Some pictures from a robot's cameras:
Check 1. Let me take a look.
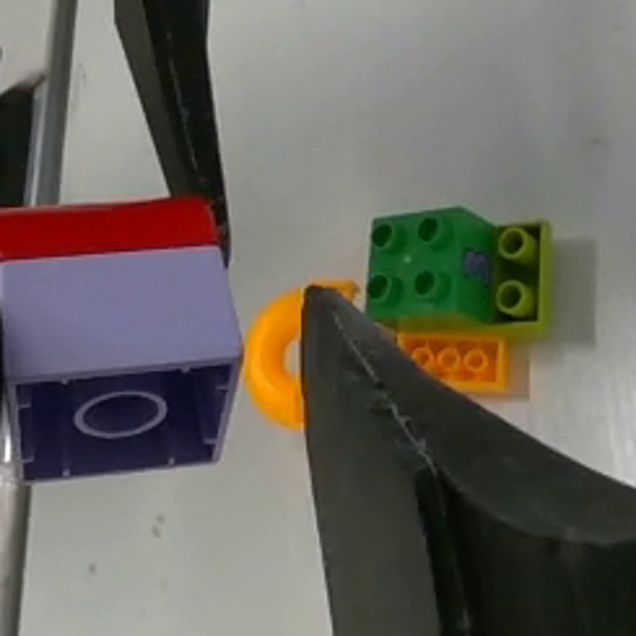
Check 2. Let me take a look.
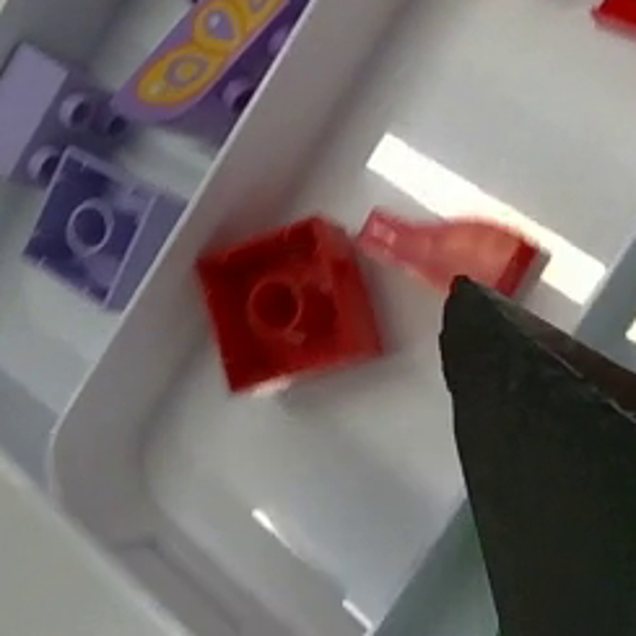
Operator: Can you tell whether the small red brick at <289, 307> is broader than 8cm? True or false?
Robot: False
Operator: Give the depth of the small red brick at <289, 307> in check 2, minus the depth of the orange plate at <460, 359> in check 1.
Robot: -7.8cm
